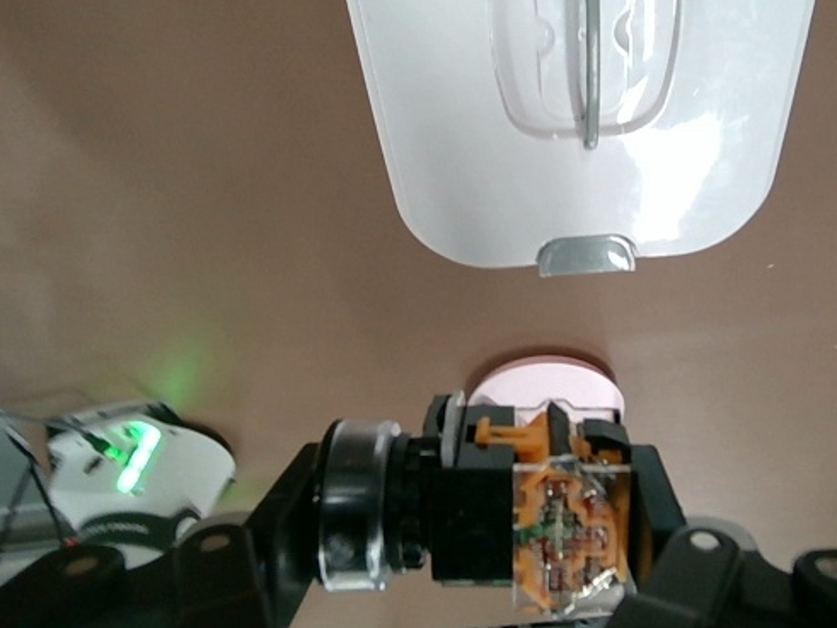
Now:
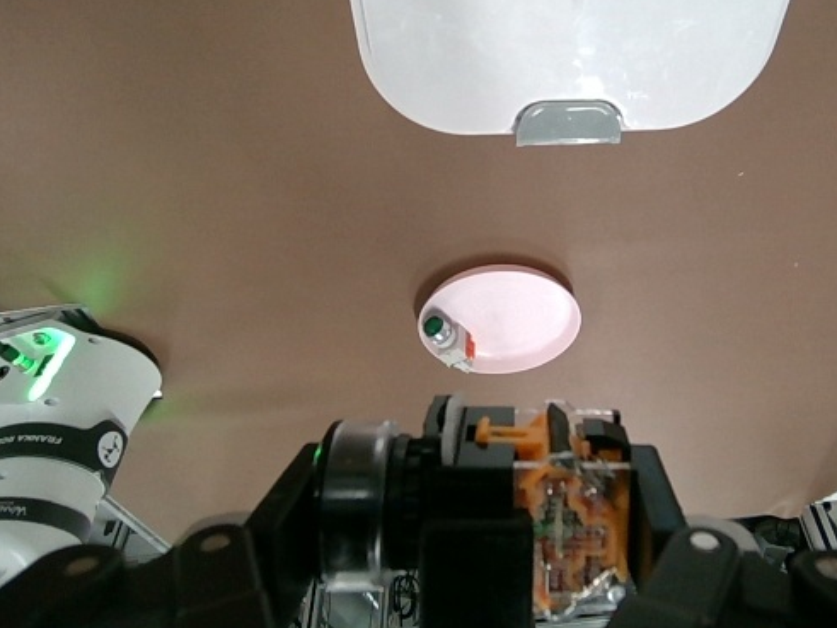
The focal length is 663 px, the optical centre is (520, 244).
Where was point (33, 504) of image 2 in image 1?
hidden
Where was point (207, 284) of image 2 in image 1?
[273, 379]
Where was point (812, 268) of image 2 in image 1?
out of view
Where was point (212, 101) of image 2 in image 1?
[275, 225]
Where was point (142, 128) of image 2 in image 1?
[216, 250]
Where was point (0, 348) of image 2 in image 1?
[95, 441]
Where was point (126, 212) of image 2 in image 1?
[203, 320]
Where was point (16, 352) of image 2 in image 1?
[108, 444]
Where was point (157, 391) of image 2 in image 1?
[231, 475]
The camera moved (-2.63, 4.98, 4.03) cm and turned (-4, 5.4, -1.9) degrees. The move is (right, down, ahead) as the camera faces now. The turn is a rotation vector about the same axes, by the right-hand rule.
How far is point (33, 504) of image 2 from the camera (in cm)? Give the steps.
In image 1: hidden, so can't triangulate
Depth ~ 59.3 cm
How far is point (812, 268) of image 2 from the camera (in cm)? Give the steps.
In image 1: out of view, so can't triangulate
Depth ~ 74.5 cm
